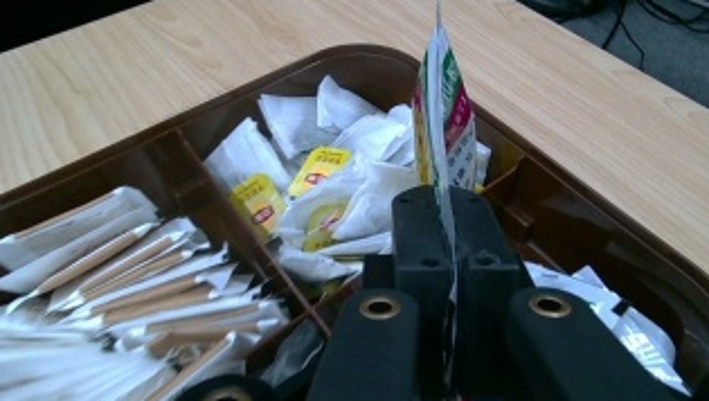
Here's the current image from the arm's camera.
estimated depth of the white packets @ (356, 201) (inches) = 9.1
relative depth the spot at (322, 185) wrt the spot at (437, 381) (inches) = 5.7
depth separation the spot at (136, 390) to the spot at (5, 118) (inches) = 6.9
true distance the spot at (5, 118) to the spot at (174, 21) (inches) = 5.7
the spot at (174, 21) depth from viewpoint (inches) = 16.6
the spot at (575, 192) depth (inches) = 8.4
